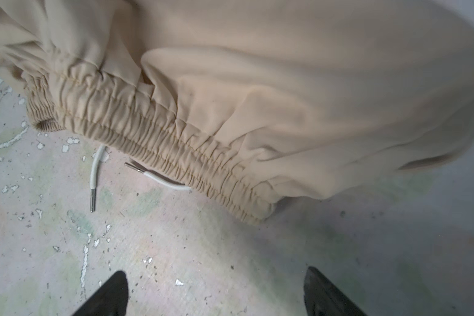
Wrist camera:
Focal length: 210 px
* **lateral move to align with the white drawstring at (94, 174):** left 11.0 cm
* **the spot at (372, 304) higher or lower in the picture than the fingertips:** lower
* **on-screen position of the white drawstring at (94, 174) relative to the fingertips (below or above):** above
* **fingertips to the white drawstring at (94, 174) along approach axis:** 11.1 cm
